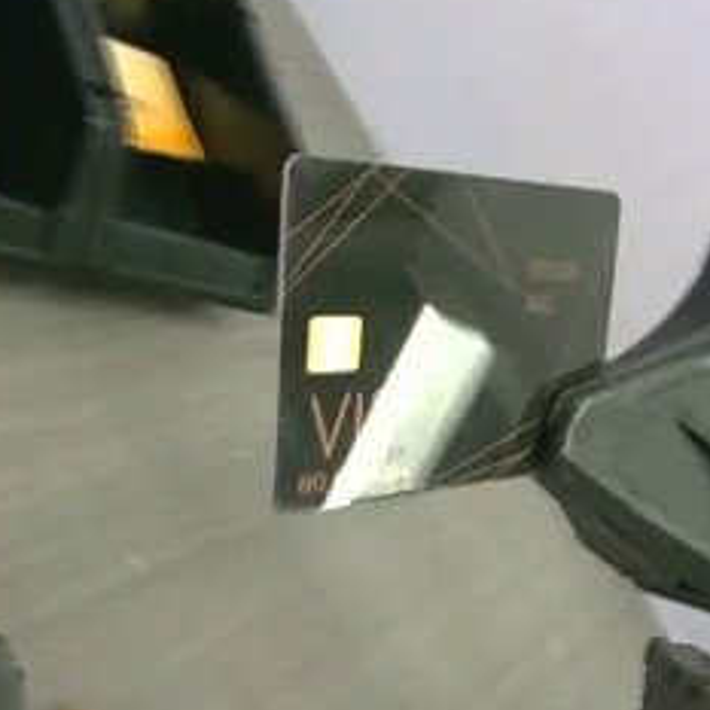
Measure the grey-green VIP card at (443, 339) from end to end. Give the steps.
Real size ≈ 5.3 cm
Edge pixels: (435, 487), (453, 173)
Apparent size = √((453 − 435)² + (487 − 173)²) = 315 px
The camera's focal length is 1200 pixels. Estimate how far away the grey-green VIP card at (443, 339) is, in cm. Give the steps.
Depth = focal length × real size / apparent size = 1200 × 5.3 / 315 = 20.2 cm
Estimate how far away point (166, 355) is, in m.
0.56
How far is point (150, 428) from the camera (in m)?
0.53
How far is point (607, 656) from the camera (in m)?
0.72
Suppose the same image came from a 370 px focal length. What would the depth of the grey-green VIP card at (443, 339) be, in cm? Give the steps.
Depth = focal length × real size / apparent size = 370 × 5.3 / 315 = 6.2 cm
